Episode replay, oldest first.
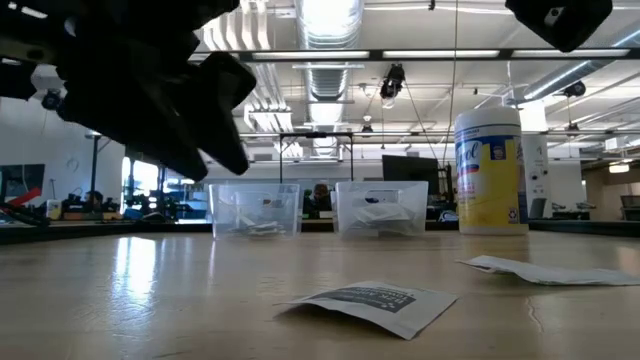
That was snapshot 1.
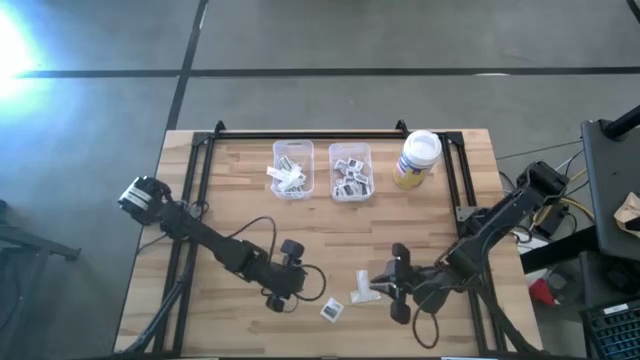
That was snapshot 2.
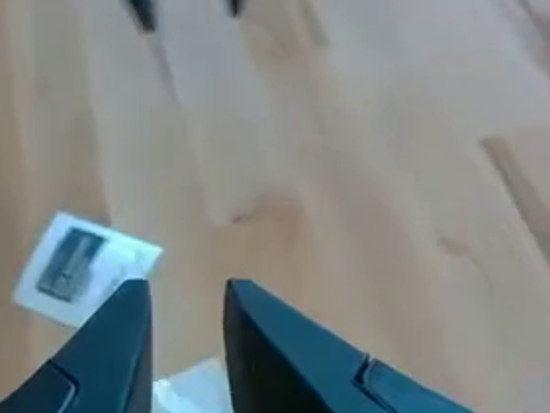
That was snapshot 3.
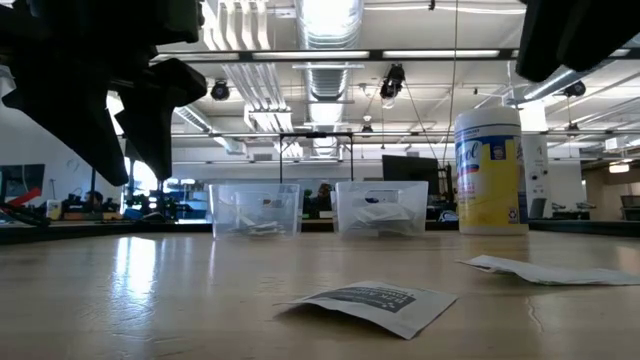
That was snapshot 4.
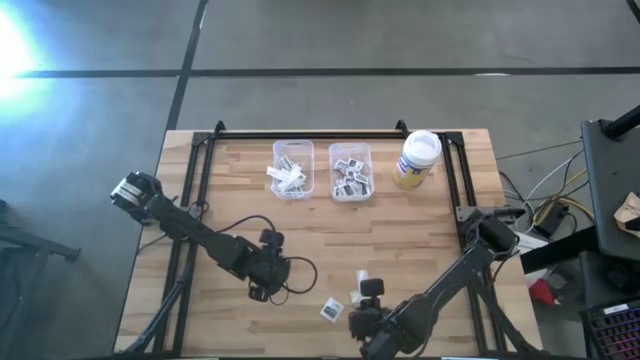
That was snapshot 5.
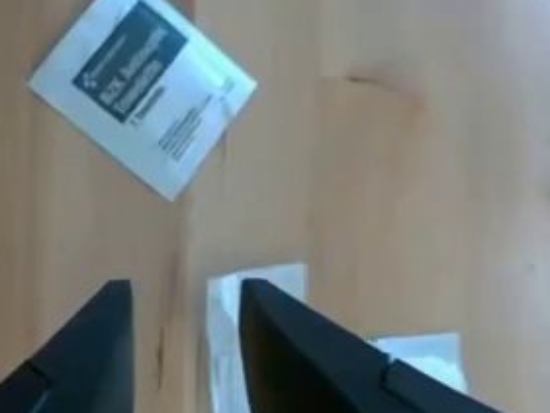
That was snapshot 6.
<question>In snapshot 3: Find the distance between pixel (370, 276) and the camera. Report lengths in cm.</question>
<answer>28.7 centimetres</answer>
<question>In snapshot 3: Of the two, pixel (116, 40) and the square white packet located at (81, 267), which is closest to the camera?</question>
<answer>the square white packet located at (81, 267)</answer>
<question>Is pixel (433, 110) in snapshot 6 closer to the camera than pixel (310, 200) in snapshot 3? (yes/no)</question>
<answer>yes</answer>
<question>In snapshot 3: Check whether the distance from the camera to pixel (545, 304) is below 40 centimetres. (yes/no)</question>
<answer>yes</answer>
